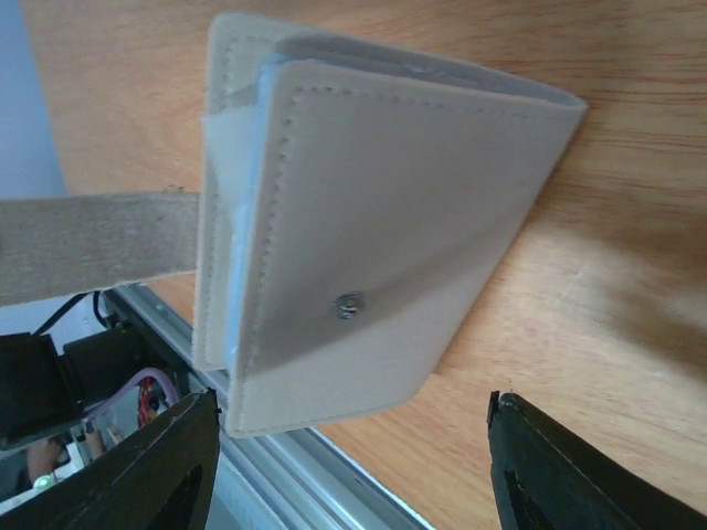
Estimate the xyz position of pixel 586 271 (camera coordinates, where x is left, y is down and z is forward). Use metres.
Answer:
(-0.059, 0.002, 0.109)

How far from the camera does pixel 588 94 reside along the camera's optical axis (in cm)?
9.8

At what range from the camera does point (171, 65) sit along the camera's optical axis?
24.4 cm

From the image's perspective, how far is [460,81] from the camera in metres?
0.082

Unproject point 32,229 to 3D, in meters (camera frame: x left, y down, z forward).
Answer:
(0.059, -0.006, 0.079)

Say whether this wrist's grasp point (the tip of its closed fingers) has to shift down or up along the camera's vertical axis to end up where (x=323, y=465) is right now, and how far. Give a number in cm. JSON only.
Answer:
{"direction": "down", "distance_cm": 7.9}

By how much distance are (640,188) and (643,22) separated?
0.034m

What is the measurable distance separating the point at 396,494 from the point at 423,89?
0.183m

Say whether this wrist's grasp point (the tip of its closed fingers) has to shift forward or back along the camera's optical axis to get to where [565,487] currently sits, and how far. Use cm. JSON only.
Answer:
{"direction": "back", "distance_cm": 3.1}

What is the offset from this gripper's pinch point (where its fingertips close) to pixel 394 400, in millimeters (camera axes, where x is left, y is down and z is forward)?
(-15, 14, 54)

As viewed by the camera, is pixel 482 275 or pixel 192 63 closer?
pixel 482 275

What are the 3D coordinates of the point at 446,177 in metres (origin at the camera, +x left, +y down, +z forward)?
(-0.020, -0.017, 0.089)

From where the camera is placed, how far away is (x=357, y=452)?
21.0 cm

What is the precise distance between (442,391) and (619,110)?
10.5cm

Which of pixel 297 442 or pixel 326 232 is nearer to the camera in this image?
pixel 326 232

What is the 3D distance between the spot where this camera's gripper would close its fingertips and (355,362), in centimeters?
2.5

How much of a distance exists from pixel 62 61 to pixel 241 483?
41.4 centimetres

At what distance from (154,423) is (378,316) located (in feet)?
0.183

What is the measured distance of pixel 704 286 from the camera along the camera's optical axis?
0.300 feet

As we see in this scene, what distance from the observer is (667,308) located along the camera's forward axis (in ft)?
0.320

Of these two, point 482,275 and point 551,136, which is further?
point 482,275

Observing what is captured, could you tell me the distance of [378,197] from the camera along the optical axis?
8.4 cm

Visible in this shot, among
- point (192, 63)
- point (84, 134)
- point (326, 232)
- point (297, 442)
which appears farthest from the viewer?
point (84, 134)

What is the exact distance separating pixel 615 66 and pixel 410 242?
5.8cm

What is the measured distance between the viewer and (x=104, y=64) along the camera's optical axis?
0.324 metres

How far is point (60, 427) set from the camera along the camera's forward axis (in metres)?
0.359

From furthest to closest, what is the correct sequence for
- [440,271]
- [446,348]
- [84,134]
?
[84,134] → [446,348] → [440,271]
